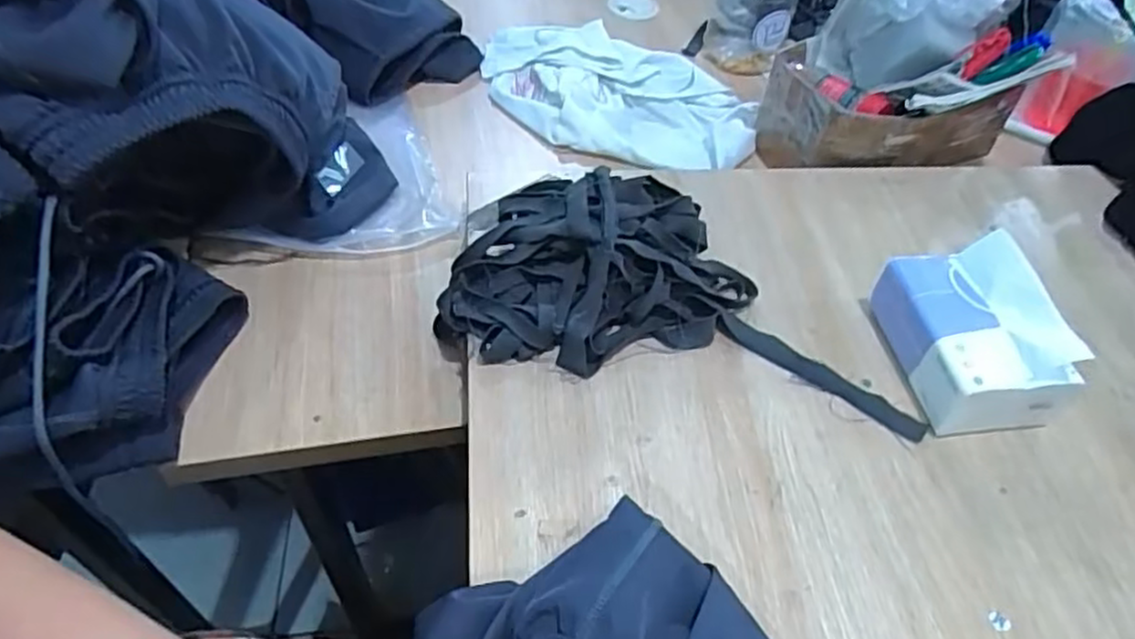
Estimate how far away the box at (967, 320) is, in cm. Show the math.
Endpoints: (940, 255), (1031, 426)
Real span: about 13.5 cm
Span in the image = sqrt((1031 - 940)^2 + (426 - 255)^2) = 194 px
Focal length: about 730 px
Depth = focal length * real span / span in the image = 730 * 13.5 / 194 = 50.8 cm
